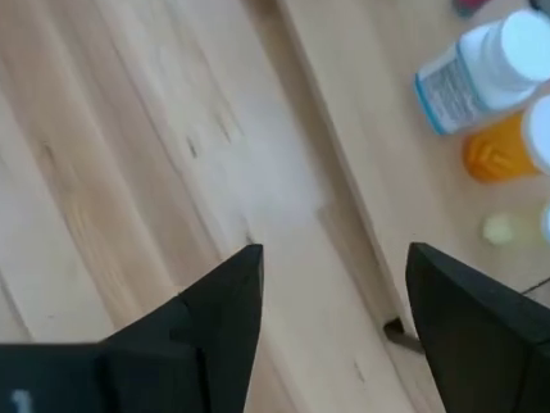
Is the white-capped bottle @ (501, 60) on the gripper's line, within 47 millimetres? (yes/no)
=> no
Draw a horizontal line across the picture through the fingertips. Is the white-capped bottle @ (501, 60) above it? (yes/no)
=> yes
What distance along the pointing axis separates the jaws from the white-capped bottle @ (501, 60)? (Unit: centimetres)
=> 13.0 centimetres
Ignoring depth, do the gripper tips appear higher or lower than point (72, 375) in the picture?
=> higher
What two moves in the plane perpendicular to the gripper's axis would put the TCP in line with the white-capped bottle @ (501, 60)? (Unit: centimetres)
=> right: 9.5 centimetres / up: 4.4 centimetres
